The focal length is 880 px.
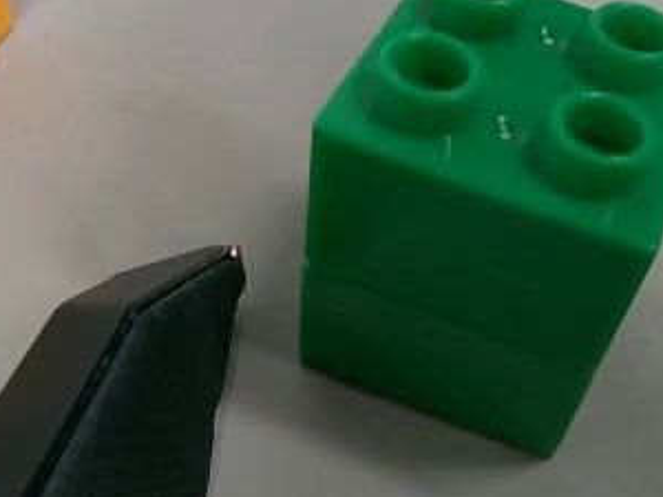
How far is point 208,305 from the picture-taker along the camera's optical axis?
0.299 ft

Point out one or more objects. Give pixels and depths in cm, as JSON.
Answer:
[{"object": "green cube", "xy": [502, 195], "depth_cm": 7.5}]

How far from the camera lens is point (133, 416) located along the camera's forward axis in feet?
0.236

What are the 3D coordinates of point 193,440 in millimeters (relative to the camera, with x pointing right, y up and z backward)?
(-13, -18, -84)

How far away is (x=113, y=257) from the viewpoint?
4.50 inches

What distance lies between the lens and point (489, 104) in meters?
0.079

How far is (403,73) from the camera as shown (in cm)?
8.1

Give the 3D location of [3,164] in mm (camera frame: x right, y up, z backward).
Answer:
(-43, 11, -123)

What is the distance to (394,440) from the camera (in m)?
0.100

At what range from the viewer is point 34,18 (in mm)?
142

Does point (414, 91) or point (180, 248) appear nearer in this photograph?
point (414, 91)

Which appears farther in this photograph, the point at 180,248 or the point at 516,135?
the point at 180,248

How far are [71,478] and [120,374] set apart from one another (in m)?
0.010

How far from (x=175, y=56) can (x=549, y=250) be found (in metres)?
0.081

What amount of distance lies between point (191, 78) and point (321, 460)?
64 mm

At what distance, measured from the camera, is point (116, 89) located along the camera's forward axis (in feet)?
0.436

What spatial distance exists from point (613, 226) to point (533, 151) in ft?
0.034
